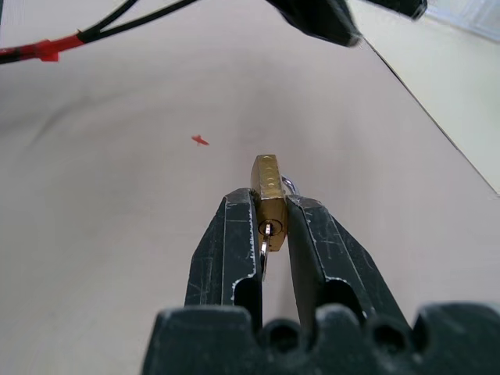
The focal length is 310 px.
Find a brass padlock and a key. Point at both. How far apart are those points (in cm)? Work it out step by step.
Brass padlock: at (268, 205), depth ~ 9.3 cm
Key: at (266, 241), depth ~ 9.5 cm
Offset across the image ~ 1.1 cm
Depth offset = 9.5 - 9.3 = 0.2 cm
Distance = sqrt(offset across the image**2 + depth offset**2) = sqrt(1.1**2 + 0.2**2) = 1.1 cm
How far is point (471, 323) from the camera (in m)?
0.048
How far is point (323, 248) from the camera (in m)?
0.068
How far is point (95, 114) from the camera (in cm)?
24.6
